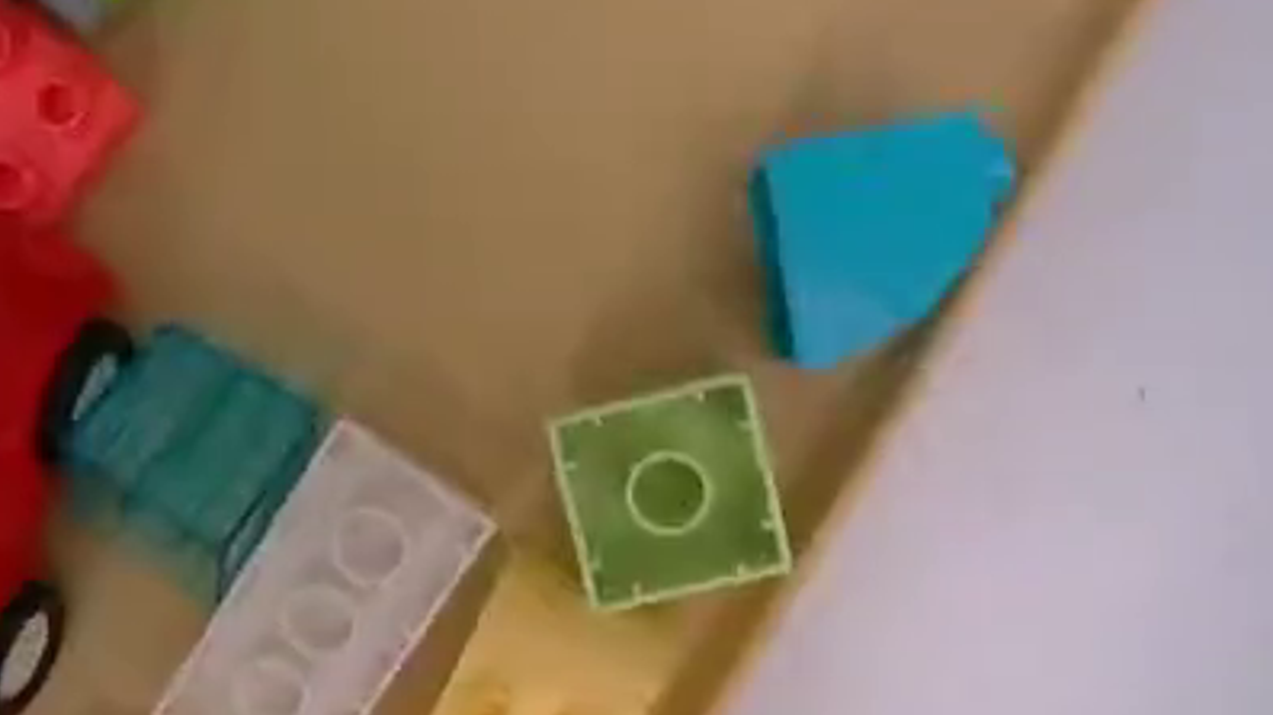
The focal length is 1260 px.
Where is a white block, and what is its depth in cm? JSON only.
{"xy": [373, 540], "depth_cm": 21.6}
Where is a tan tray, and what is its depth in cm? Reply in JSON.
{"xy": [466, 75], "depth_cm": 21.0}
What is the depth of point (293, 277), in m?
0.22
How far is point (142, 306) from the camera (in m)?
0.23
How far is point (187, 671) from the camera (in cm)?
22.2
